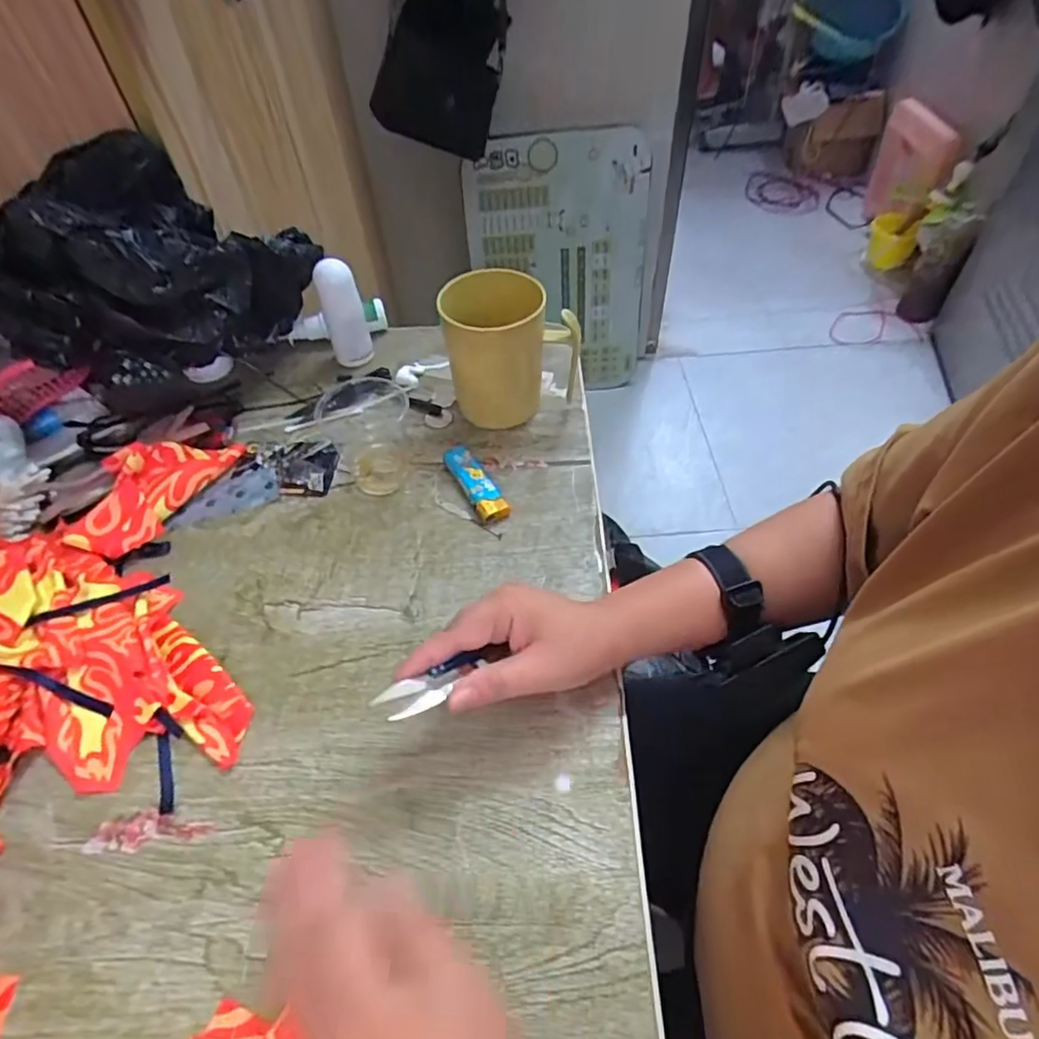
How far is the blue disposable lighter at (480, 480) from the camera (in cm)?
48.6
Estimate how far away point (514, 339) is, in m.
0.467
